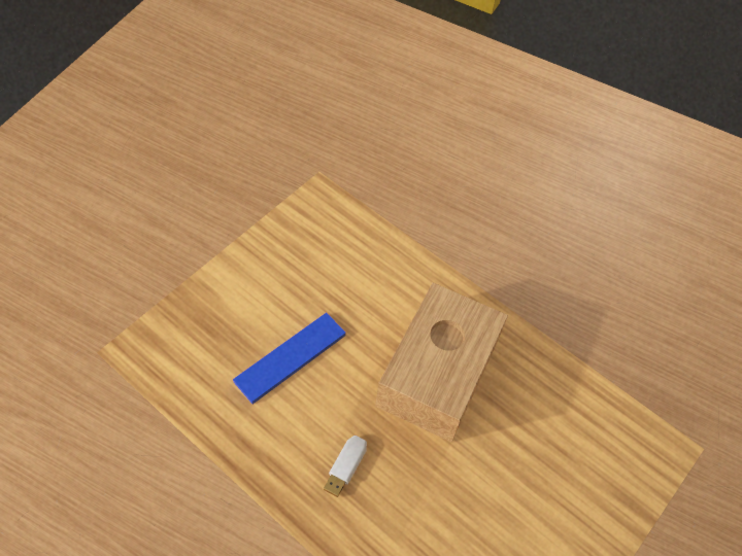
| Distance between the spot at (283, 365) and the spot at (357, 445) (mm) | 89 millimetres |
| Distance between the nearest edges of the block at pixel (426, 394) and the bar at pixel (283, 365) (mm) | 49 millimetres |
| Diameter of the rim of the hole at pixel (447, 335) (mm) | 27 millimetres |
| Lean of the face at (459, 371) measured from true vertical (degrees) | 90° |
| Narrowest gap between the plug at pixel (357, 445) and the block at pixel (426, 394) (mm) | 31 millimetres |
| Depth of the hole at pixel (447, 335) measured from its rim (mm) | 7 millimetres |
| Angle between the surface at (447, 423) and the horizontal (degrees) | 90° |
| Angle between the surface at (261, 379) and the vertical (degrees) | 90° |
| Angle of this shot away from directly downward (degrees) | 33° |
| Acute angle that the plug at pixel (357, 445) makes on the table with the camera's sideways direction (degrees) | 63° |
